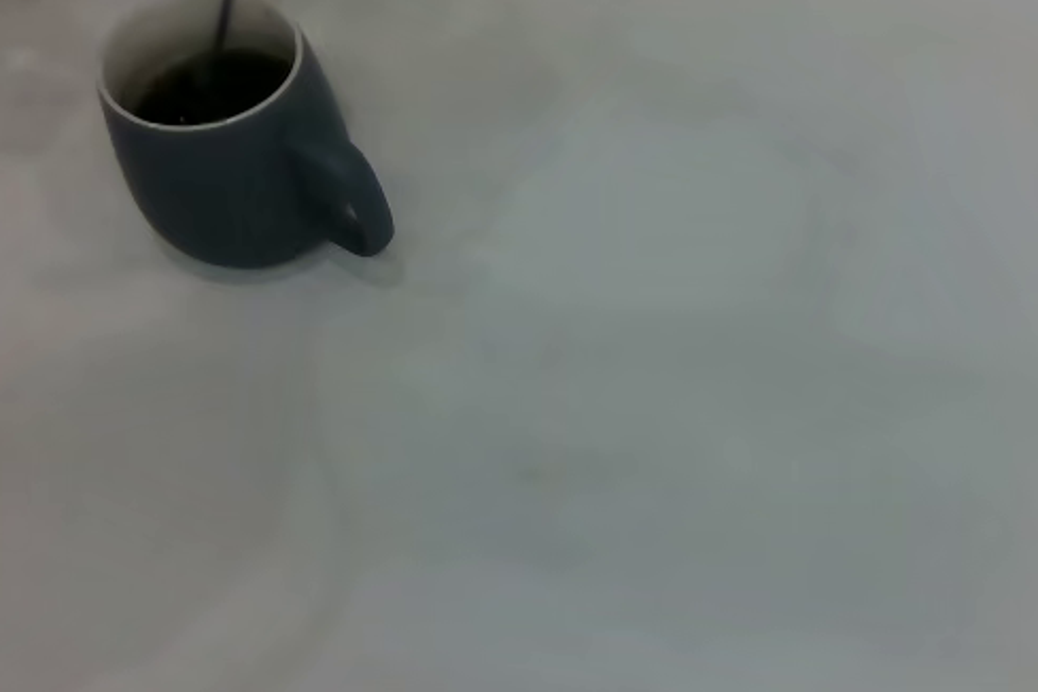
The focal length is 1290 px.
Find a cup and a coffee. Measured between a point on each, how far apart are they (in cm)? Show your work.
Cup: at (268, 183), depth ~ 53.3 cm
Coffee: at (206, 88), depth ~ 56.8 cm
Difference across the image ~ 6.0 cm
Depth difference = 56.8 - 53.3 = 3.5 cm
Straight-line distance = sqrt(difference across the image**2 + depth difference**2) = sqrt(6.0**2 + 3.5**2) = 6.9 cm
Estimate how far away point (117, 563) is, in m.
0.509
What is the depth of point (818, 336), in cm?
57.0
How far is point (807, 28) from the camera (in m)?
0.667
